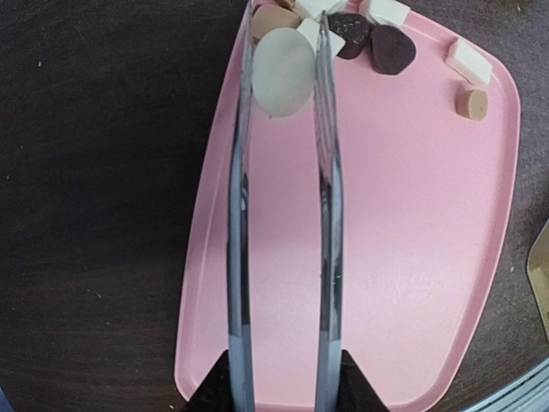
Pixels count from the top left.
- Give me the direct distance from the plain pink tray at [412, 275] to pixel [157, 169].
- 18.0 centimeters or so.
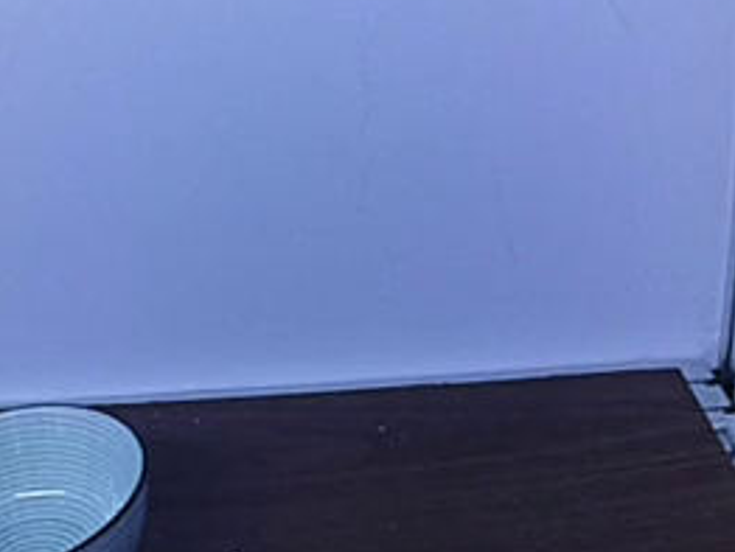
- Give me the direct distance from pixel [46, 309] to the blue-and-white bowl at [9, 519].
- 16.2 centimeters or so.
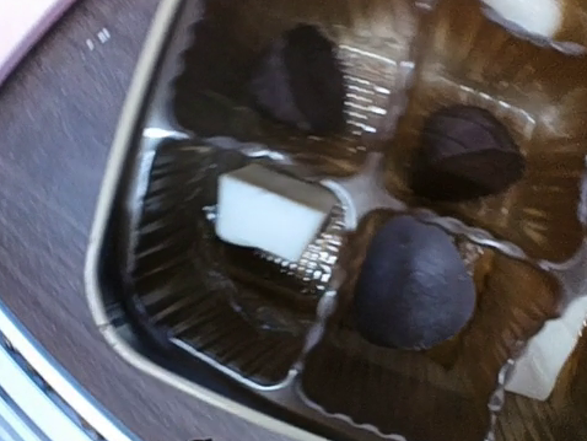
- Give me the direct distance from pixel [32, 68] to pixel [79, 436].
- 16.3 centimeters or so.
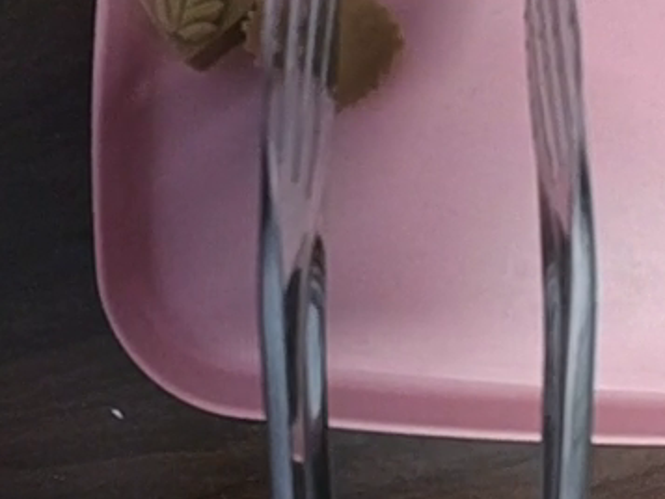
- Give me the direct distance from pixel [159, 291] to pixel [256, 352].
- 2.9 centimeters or so.
